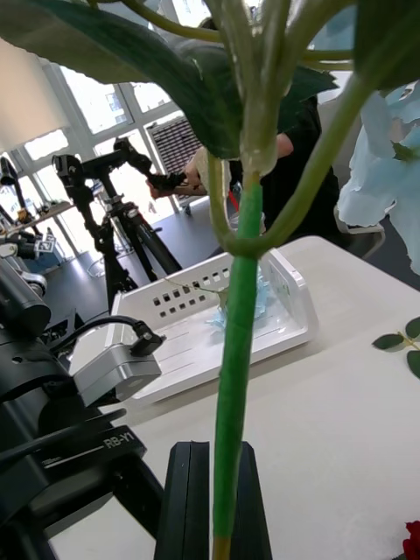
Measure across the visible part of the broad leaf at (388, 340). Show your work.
Real size ~ 4.5 cm
Opposite edges: (374, 346), (402, 336)
Size in pixels = sqrt((402 - 374)**2 + (346 - 336)**2) = 30 px
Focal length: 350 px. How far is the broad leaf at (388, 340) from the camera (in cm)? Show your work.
Depth = focal length * real size / size in pixels = 350 * 4.5 / 30 = 52.5 cm
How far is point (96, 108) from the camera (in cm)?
388.7
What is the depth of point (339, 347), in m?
0.57
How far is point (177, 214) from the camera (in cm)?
451.6
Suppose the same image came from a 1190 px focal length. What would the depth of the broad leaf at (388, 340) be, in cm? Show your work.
Depth = focal length * real size / size in pixels = 1190 * 4.5 / 30 = 178.5 cm
